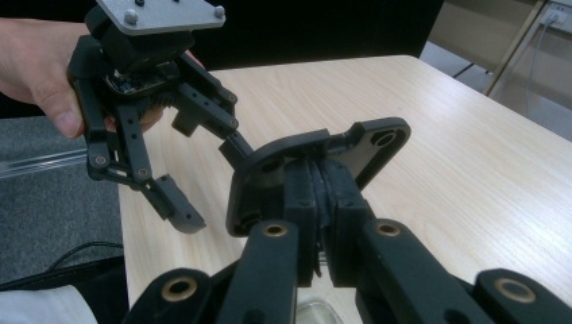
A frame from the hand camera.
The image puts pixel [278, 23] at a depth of 905 millimetres.
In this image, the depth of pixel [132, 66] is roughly 171 millimetres.
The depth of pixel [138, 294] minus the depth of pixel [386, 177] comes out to -123 millimetres.
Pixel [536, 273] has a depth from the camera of 256 millimetres.
